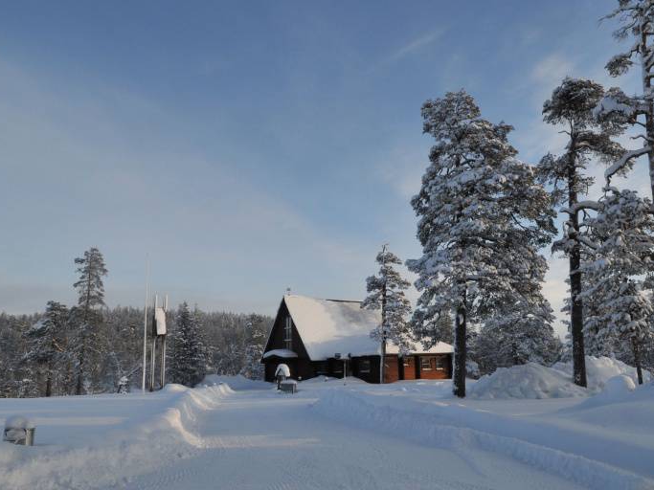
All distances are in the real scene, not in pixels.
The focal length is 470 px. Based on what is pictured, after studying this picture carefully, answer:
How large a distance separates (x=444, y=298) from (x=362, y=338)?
25177mm

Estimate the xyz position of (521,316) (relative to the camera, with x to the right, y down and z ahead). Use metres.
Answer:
(15.63, 5.72, 37.35)

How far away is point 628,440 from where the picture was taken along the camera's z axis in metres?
6.95

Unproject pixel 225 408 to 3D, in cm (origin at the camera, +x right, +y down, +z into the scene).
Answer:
(-432, 696, 2016)

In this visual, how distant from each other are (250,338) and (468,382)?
4939 cm

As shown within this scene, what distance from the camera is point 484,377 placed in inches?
784

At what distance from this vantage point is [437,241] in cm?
1983

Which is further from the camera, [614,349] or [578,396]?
[614,349]

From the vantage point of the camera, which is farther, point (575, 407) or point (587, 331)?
point (587, 331)

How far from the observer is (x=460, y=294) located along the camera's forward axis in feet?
61.1

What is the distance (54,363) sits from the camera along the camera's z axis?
1695 inches

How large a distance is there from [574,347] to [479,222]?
23.2 feet

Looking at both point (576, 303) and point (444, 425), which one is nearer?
point (444, 425)

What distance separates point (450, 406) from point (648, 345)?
27024mm

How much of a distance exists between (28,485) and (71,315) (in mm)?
41361

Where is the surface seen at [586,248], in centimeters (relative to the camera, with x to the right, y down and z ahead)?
(1107, 14, 1977)

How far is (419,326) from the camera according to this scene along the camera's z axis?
67.6 feet

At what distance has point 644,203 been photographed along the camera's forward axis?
15.1 meters

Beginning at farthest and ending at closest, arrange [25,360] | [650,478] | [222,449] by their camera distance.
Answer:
[25,360] > [222,449] > [650,478]

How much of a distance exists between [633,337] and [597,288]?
8430 millimetres

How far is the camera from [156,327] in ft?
119

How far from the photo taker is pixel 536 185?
18.8 m

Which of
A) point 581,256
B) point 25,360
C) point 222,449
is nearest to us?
point 222,449
